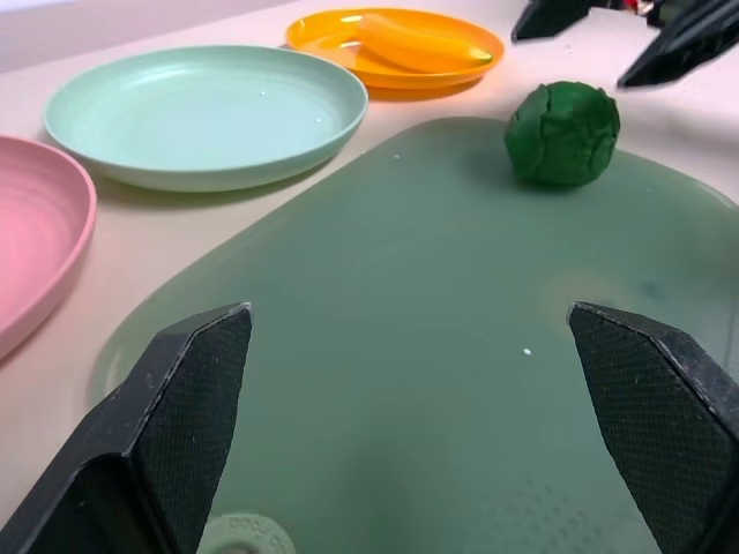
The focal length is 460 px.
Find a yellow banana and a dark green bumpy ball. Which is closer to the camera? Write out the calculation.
Yellow banana: at (417, 51), depth ≈ 40.1 cm
Dark green bumpy ball: at (562, 129), depth ≈ 23.2 cm
Comparison: 23.2 < 40.1
Closer: dark green bumpy ball
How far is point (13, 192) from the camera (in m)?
0.236
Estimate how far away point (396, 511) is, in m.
0.127
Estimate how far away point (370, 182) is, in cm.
26.0
